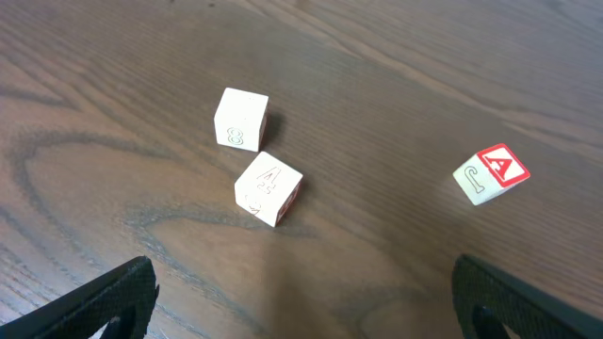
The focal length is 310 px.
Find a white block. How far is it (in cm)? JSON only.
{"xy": [267, 186], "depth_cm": 17.4}
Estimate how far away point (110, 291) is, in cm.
7.5
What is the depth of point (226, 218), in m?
0.194
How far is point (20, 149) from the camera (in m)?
0.198
